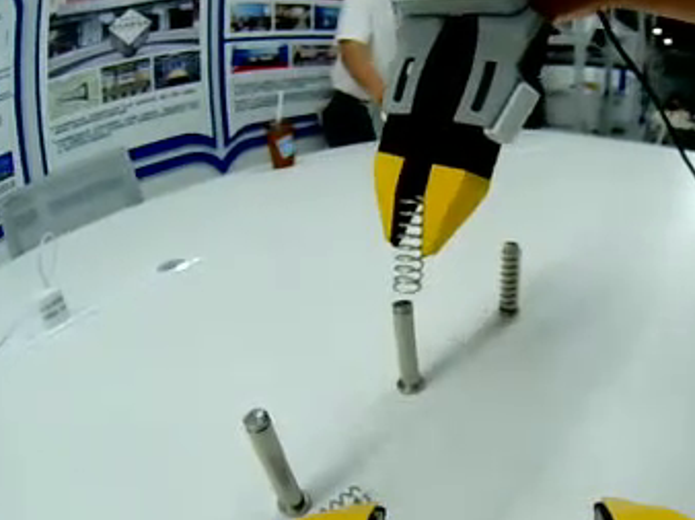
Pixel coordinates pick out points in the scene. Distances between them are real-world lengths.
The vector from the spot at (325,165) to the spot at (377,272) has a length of 69 cm.
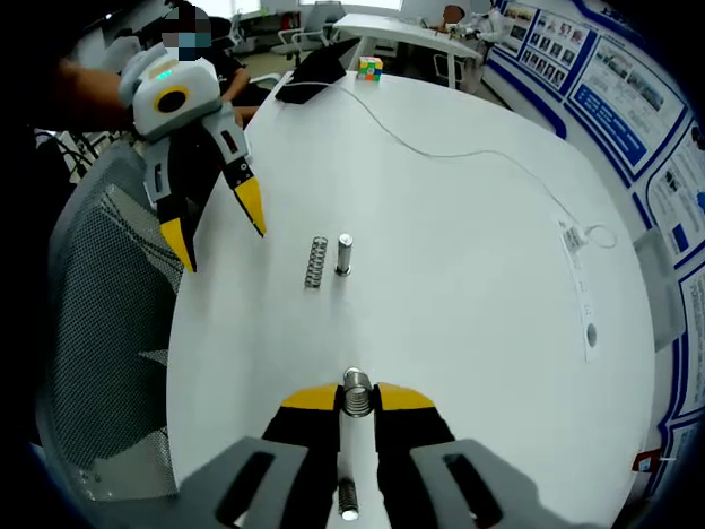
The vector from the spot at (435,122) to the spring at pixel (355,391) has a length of 48 cm.
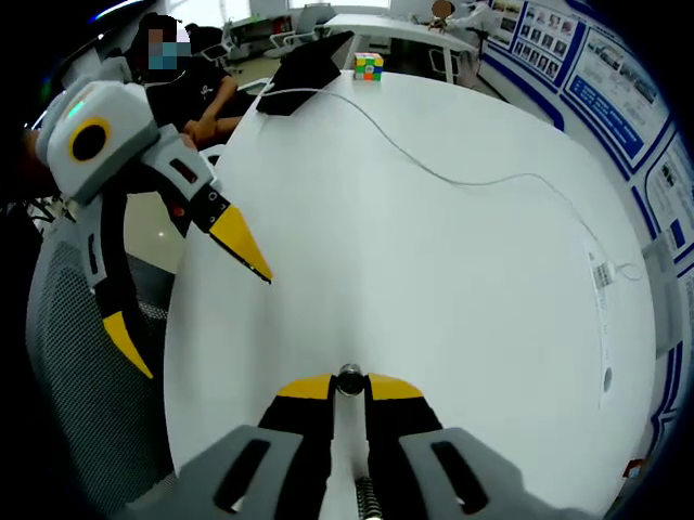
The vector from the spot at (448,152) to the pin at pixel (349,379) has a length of 30 cm.
